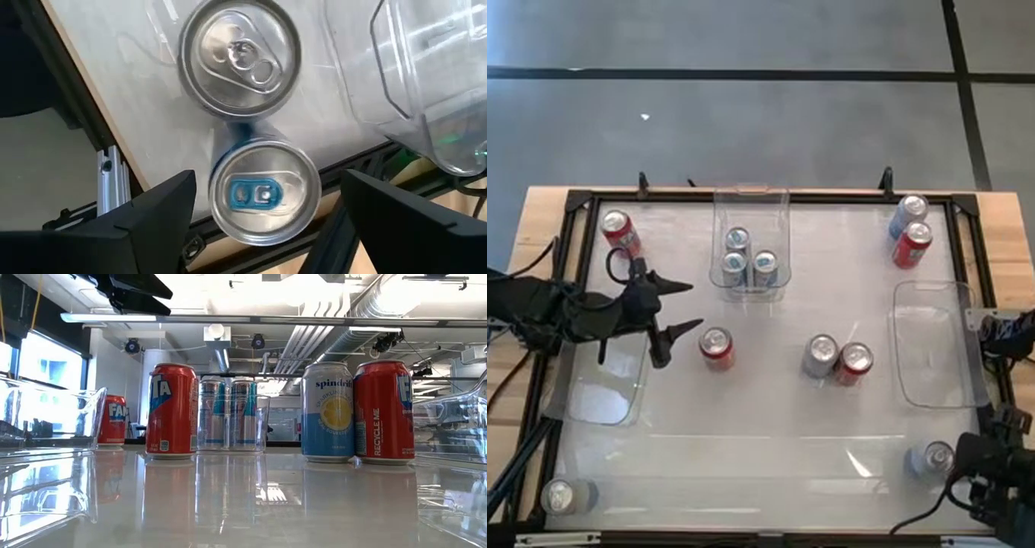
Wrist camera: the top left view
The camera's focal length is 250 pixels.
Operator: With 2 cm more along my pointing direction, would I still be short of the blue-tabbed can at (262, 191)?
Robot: no
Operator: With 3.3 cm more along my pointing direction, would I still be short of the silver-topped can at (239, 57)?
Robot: no
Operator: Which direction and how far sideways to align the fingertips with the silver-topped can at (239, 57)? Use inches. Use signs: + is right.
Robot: -0.5
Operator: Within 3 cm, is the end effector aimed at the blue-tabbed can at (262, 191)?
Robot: yes
